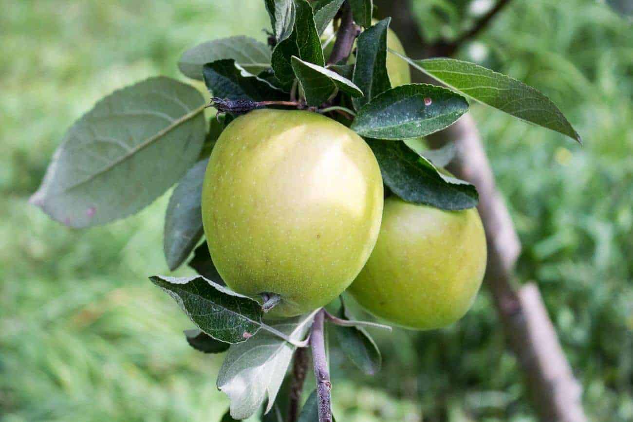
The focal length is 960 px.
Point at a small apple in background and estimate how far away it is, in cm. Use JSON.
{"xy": [423, 266], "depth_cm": 41.2}
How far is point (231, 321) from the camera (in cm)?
34.5
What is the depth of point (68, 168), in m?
0.45
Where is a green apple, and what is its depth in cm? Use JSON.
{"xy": [291, 206], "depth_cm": 34.0}
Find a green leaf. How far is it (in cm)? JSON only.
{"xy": [496, 92], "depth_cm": 38.0}
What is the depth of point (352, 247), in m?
0.35
